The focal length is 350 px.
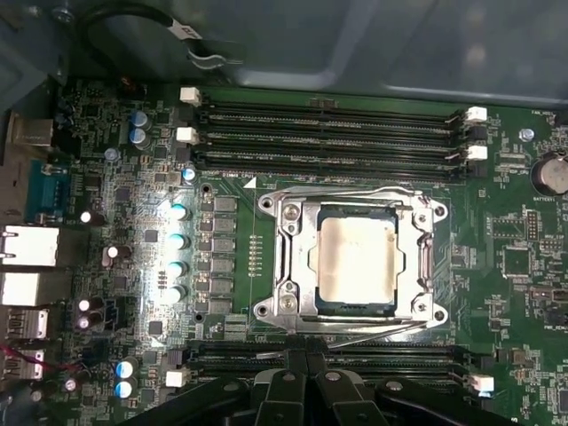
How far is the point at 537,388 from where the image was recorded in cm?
19.0

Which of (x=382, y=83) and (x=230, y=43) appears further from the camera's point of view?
(x=382, y=83)

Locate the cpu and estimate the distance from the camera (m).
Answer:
(357,261), 0.181 m

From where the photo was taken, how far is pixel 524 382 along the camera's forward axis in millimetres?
189

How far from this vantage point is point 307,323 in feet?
0.601

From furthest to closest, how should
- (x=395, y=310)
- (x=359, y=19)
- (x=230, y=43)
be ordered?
(x=395, y=310) > (x=230, y=43) > (x=359, y=19)

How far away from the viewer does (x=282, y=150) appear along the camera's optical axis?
189mm

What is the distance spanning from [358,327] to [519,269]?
9.8cm

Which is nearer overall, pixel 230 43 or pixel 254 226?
pixel 230 43

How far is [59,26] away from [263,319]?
0.520 feet

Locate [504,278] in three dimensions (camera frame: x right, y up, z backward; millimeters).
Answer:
(123, -34, -194)

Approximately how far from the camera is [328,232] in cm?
18.2

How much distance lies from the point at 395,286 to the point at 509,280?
6.9cm

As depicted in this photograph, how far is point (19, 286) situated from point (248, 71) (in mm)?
147

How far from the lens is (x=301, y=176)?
19.1 cm

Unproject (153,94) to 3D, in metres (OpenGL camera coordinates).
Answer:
(-0.071, 0.067, -0.190)

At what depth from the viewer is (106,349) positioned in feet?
0.579

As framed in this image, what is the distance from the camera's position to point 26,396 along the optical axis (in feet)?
0.539
